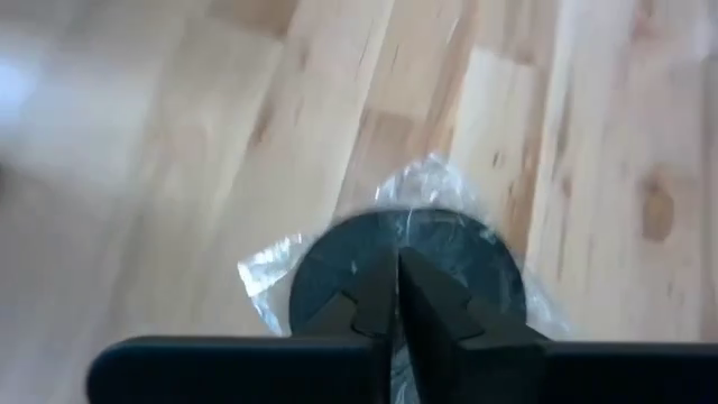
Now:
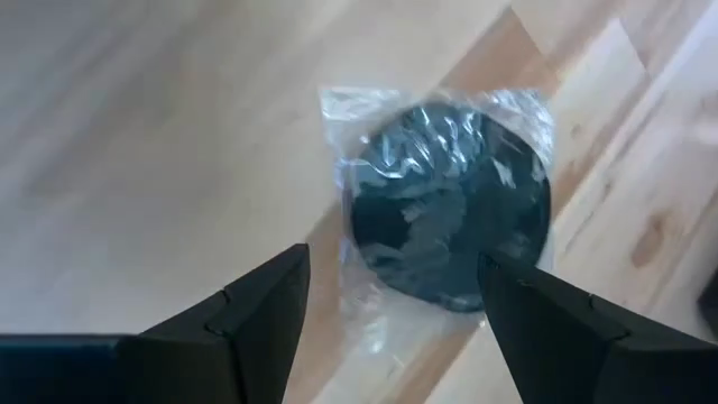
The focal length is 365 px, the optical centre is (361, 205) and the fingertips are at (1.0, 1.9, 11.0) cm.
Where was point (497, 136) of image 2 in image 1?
[409, 217]
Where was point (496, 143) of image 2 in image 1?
[412, 227]
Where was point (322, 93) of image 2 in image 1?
[238, 273]
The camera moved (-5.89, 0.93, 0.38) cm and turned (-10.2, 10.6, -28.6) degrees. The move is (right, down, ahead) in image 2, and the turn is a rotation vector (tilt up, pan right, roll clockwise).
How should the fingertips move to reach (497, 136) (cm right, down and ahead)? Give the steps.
Match in image 1: (409, 217)
Lens distortion: small
Without the rotation = (409, 217) rotated by (10.2, -10.6, 28.6) degrees = (348, 159)
Disparity in x = 348 - 497 = -149 px
Pixels from centre = 348 - 361 = -13 px
Depth = (focal length × move right - pixels from centre × move ahead) / disparity = (365 × (-5.89) - (-13) × 0.38) / (-149) = (-2149.85 - (-4.94)) / (-149) = -2144.91 / (-149) = 14.4 cm
Right of the camera = (x - centre x) × depth / focal length = (497 - 361) × 14.4 / 365 = 5.4 cm
Down from the camera = (y - centre y) × depth / focal length = (136 - 205) × 14.4 / 365 = -2.7 cm
Offset = (right, down, depth) - fingertips = (5.4, -2.7, 14.4) - (1.0, 1.9, 11.0) = (4.4, -4.6, 3.4) cm
Between the fingers? no
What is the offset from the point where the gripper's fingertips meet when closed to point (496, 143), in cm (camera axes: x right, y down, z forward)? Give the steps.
Match in image 1: (412, 227)
Lens distortion: small
Without the rotation = (412, 227) rotated by (10.2, -10.6, 28.6) degrees = (346, 169)
Disparity in x = 346 - 496 = -150 px
Pixels from centre = 346 - 361 = -15 px
Depth = (focal length × move right - pixels from centre × move ahead) / disparity = (365 × (-5.89) - (-15) × 0.38) / (-150) = (-2149.85 - (-5.7)) / (-150) = -2144.15 / (-150) = 14.3 cm
Right of the camera = (x - centre x) × depth / focal length = (496 - 361) × 14.3 / 365 = 5.3 cm
Down from the camera = (y - centre y) × depth / focal length = (143 - 205) × 14.3 / 365 = -2.4 cm
Offset = (right, down, depth) - fingertips = (5.3, -2.4, 14.3) - (1.0, 1.9, 11.0) = (4.3, -4.3, 3.3) cm
Between the fingers? no
